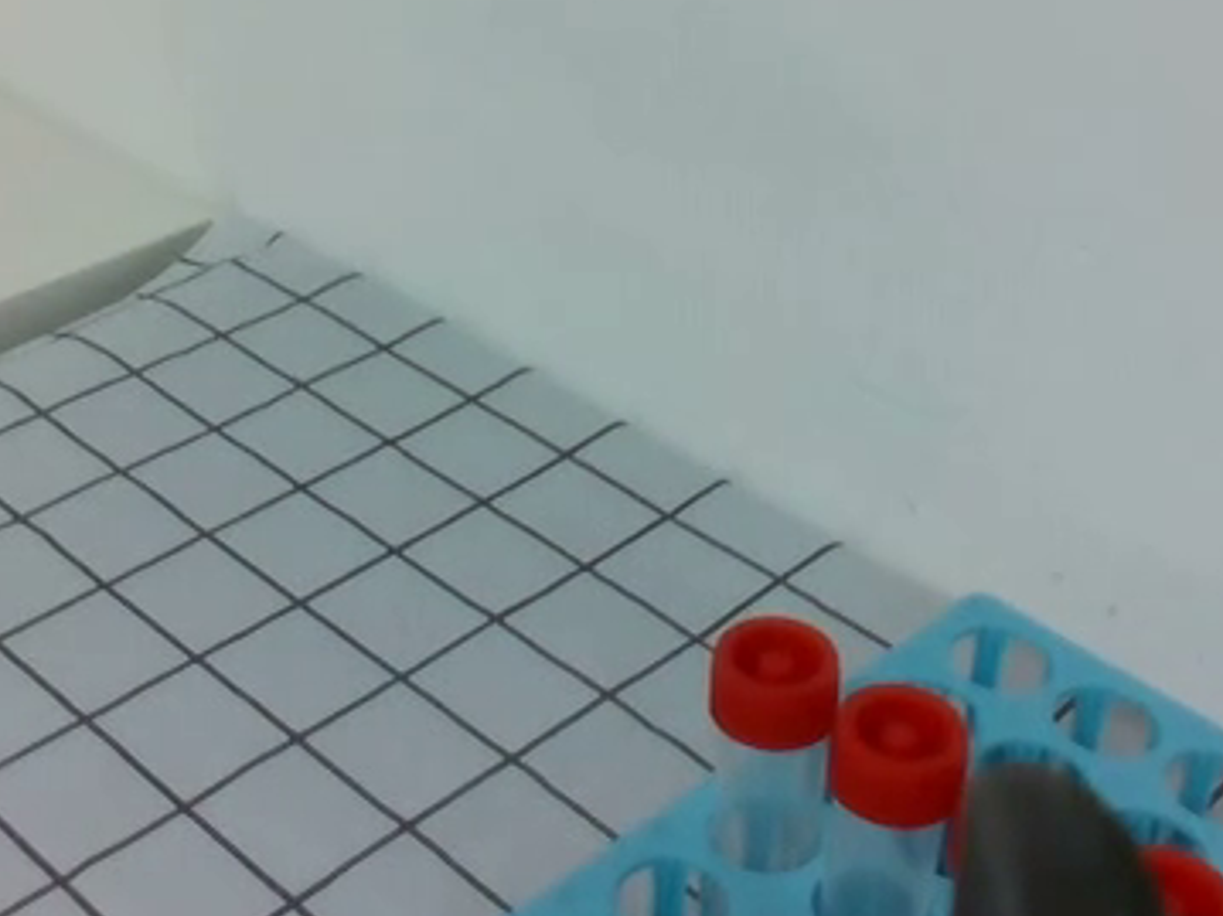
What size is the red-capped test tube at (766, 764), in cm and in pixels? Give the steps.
Actual size ≈ 5.4 cm
Edges: (756, 870), (781, 619)
Apparent size = √((781 − 756)² + (870 − 619)²) = 252 px
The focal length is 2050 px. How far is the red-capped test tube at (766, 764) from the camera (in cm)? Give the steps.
Depth = focal length × actual size ÷ apparent size = 2050 × 5.4 ÷ 252 = 43.9 cm
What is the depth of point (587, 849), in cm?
52.6
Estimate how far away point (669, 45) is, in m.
0.593
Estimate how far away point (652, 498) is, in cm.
64.7
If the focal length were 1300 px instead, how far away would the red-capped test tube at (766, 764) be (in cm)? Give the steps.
Depth = focal length × actual size ÷ apparent size = 1300 × 5.4 ÷ 252 = 27.9 cm
